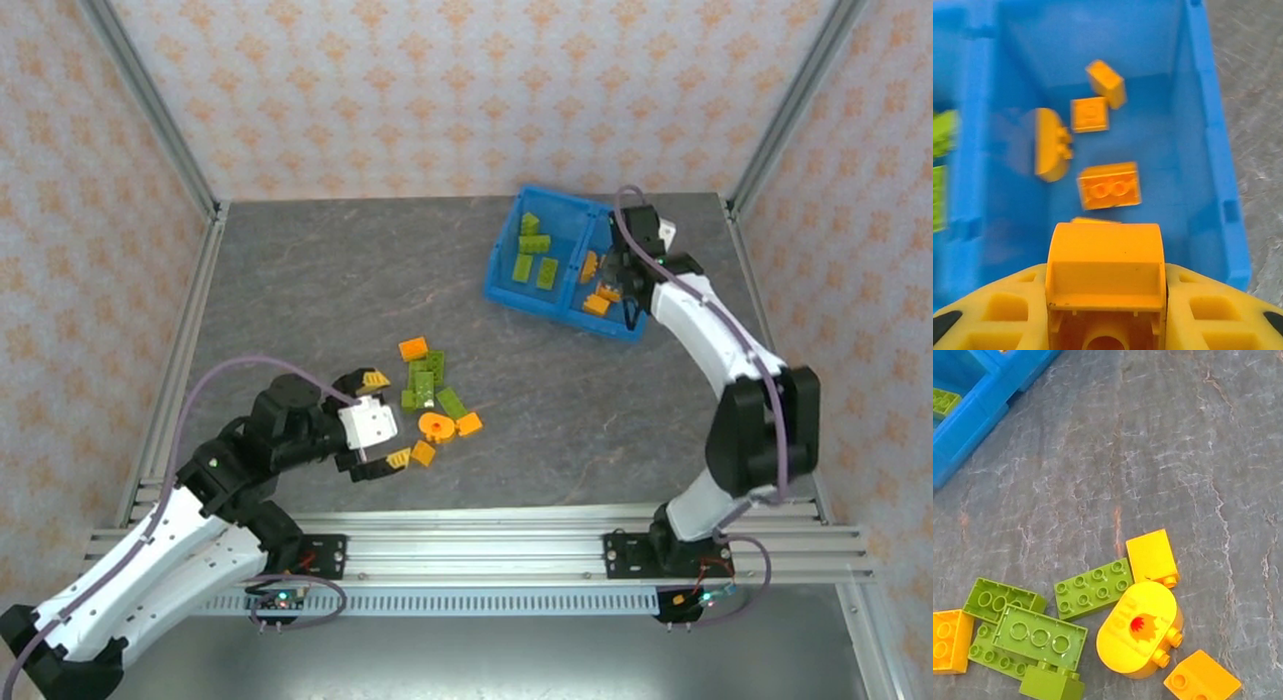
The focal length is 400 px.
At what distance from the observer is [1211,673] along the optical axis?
23.8 centimetres

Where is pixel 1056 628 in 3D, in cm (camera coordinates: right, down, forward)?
(-3.8, 7.6, 28.9)

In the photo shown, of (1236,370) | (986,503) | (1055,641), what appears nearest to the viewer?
(1055,641)

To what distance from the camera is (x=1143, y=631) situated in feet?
0.827

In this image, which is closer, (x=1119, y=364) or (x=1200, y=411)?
(x=1200, y=411)

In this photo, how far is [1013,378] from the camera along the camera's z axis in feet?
1.423

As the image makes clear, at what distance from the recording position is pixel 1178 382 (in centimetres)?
39.3

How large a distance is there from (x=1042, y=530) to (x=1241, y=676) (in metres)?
0.204

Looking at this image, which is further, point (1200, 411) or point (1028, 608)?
point (1200, 411)

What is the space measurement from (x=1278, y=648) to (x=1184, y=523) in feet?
0.369

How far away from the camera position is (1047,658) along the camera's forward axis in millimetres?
278

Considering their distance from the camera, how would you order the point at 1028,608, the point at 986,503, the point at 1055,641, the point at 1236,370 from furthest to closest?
1. the point at 986,503
2. the point at 1236,370
3. the point at 1028,608
4. the point at 1055,641

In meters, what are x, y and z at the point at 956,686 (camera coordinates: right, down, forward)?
(-0.123, 0.131, 0.314)

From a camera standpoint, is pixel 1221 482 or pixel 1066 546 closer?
pixel 1221 482

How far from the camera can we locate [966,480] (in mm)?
434

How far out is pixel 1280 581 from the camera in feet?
0.886

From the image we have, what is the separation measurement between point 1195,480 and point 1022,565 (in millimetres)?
167

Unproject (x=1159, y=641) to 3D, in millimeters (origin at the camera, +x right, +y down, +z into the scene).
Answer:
(32, 72, 246)

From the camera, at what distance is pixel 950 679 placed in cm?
31.9

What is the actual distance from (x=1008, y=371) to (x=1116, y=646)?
0.318 m

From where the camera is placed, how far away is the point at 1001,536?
0.376 meters

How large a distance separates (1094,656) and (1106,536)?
9.9 cm

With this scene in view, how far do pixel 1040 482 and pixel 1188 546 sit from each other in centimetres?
16.7
